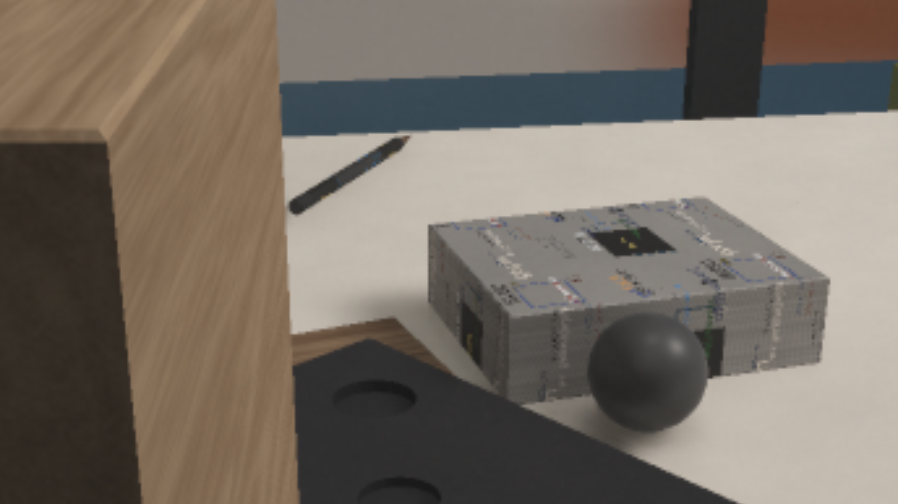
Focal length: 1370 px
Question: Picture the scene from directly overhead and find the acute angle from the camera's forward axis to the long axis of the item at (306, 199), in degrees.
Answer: 22°

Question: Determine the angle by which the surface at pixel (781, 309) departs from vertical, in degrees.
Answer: 0°

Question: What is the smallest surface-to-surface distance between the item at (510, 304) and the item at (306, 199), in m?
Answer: 0.136 m

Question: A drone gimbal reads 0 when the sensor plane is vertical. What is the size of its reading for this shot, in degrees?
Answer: 20°

